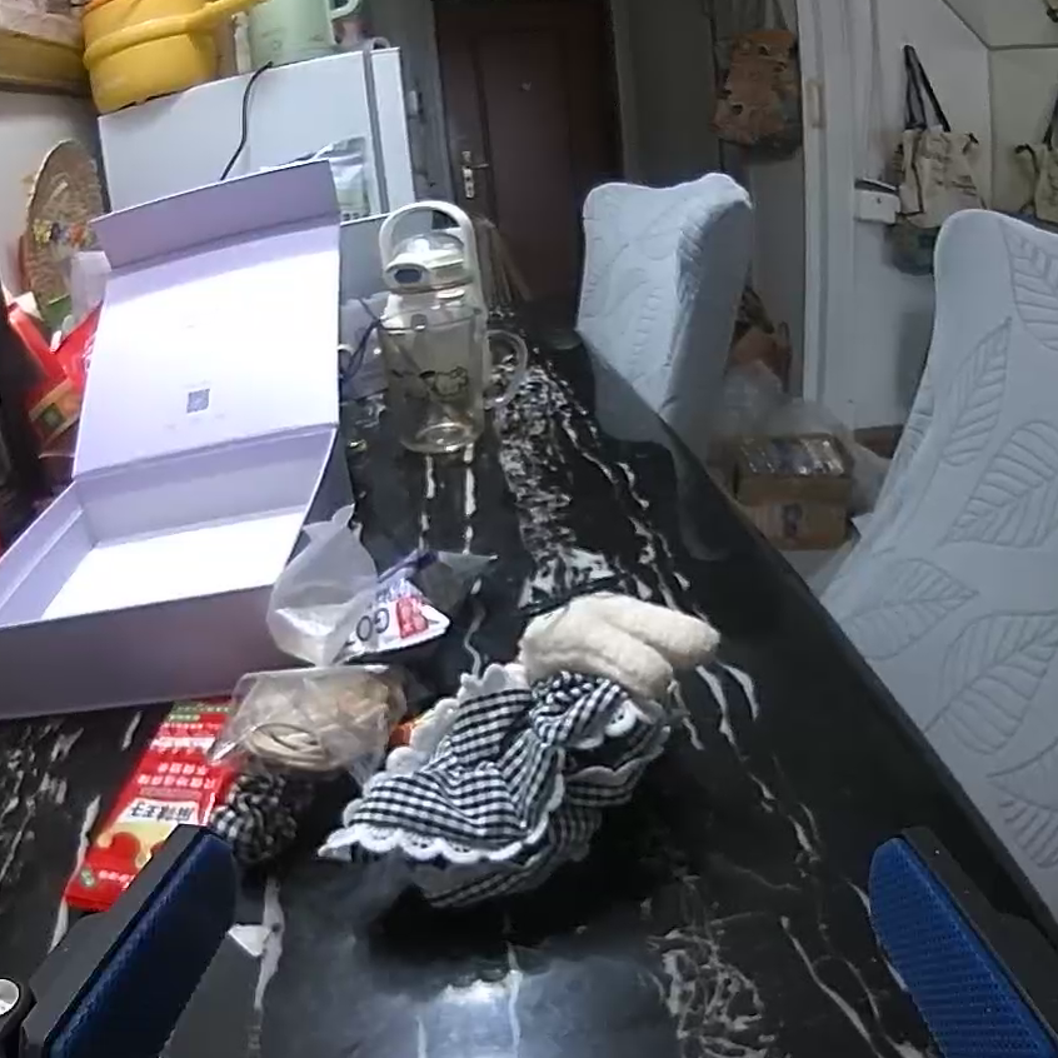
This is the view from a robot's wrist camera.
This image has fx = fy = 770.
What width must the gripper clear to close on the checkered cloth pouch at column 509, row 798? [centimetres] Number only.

6.3

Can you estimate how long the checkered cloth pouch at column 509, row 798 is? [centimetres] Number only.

9.1

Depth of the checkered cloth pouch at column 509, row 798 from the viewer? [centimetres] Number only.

23.8

